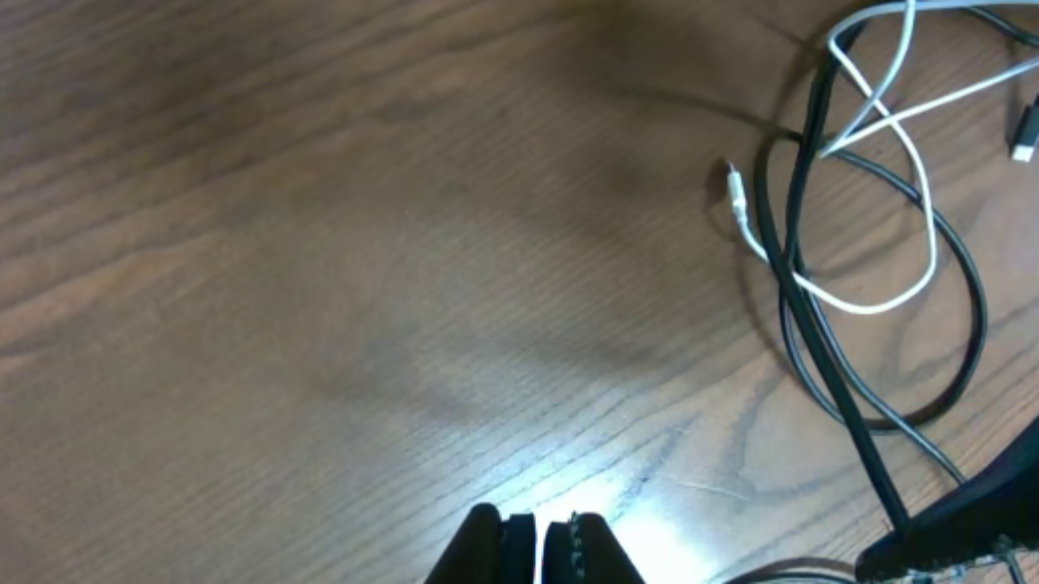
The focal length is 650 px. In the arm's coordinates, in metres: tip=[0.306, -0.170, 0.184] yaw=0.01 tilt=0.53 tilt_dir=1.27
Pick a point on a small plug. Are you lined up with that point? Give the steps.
Small plug: at (1038, 115)
Spot straight below the gripper: (531, 544)
Offset right in the image ≈ 0.289 m
Offset up in the image ≈ 0.149 m
Image right, in the arm's axes = (cos(yaw), sin(yaw)) = (cos(0.01), sin(0.01)) = (1.000, 0.010)
Image up, in the arm's axes = (-sin(yaw), cos(yaw)) = (-0.010, 1.000)
Move = offset right × image right + offset up × image up = 0.289 × (1.000, 0.010) + 0.149 × (-0.010, 1.000) = (0.288, 0.152) m
New position = tip + move = (0.306, -0.170) + (0.288, 0.152) = (0.594, -0.018) m
Length of the move = √(0.288² + 0.152²) = 0.326 m
Lined up (within 0.02 m)? 0.326 ≥ 0.02, so no
